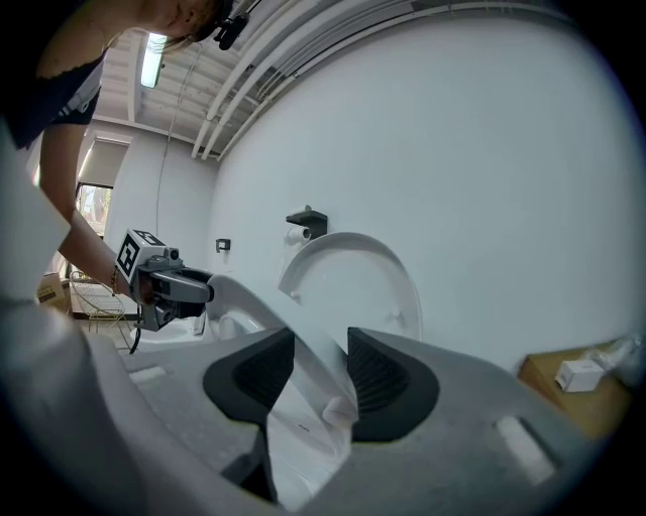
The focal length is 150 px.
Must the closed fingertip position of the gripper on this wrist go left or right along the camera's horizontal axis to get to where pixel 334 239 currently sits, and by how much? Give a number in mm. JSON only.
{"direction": "right", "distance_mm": 43}

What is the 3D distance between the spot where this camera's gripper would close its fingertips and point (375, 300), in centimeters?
23.0

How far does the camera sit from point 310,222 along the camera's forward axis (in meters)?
0.603

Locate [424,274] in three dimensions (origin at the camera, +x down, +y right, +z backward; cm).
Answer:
(5.4, 30.7, -39.7)

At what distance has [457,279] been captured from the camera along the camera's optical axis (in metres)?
0.337

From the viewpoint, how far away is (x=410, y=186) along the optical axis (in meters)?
0.431

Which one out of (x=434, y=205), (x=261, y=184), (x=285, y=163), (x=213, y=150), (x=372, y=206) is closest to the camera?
(x=434, y=205)

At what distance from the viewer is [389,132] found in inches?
18.53

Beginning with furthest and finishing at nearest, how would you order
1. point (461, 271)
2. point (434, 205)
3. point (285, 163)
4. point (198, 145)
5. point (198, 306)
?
1. point (198, 145)
2. point (285, 163)
3. point (434, 205)
4. point (461, 271)
5. point (198, 306)

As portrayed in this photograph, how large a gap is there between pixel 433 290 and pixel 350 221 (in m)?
0.366

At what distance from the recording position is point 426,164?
0.395 metres

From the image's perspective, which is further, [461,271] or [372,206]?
[372,206]

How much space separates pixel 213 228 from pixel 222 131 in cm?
136.1

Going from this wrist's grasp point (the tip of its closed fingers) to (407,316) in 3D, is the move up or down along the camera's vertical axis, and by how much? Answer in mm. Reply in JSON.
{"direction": "down", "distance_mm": 60}

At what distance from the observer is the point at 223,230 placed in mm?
1457

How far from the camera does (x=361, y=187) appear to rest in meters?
0.540

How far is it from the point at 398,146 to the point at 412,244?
36.7cm

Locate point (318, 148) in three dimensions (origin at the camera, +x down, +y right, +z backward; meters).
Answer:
(-0.560, -0.007, -0.696)

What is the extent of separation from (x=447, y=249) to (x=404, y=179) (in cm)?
26.4

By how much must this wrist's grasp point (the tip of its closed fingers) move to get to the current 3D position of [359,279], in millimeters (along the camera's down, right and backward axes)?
(-1, 95, -223)

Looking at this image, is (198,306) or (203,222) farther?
(203,222)

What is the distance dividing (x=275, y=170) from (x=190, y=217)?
1.787 m

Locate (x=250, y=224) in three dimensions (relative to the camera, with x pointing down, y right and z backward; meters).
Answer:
(-0.238, -0.510, -1.062)

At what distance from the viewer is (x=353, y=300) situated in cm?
32.7

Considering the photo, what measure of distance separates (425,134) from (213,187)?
2.685 m

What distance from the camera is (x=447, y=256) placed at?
0.359 meters

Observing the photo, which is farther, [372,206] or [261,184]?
[261,184]
